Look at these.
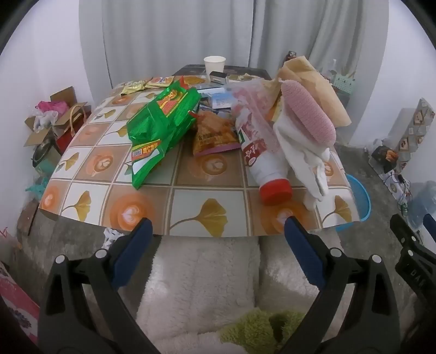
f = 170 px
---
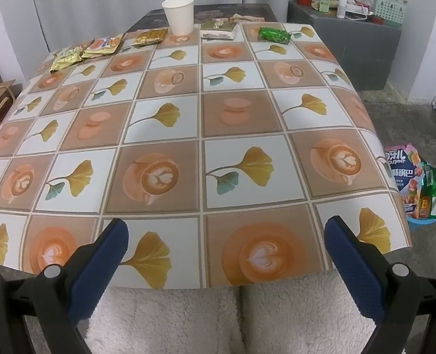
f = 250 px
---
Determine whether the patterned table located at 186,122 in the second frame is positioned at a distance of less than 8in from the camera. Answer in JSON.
{"estimate": false}
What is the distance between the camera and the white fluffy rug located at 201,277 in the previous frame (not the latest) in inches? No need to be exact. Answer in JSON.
{"estimate_in": 7}
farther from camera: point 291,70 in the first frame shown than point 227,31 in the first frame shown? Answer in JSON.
{"estimate": false}
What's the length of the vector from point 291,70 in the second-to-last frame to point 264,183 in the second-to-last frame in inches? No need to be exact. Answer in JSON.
{"estimate_in": 6}
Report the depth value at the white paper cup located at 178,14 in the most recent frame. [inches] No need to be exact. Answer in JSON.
{"estimate_in": 18}
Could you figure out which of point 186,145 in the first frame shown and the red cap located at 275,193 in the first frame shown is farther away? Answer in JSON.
{"estimate": "point 186,145 in the first frame shown"}
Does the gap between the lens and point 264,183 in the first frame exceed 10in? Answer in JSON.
{"estimate": false}
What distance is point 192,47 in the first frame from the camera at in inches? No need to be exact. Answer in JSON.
{"estimate_in": 38}
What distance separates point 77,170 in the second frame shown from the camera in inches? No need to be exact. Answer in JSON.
{"estimate_in": 10}
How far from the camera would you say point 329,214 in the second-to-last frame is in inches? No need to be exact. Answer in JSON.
{"estimate_in": 8}
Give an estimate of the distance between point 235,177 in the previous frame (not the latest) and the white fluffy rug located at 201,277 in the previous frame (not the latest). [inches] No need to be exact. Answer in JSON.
{"estimate_in": 6}
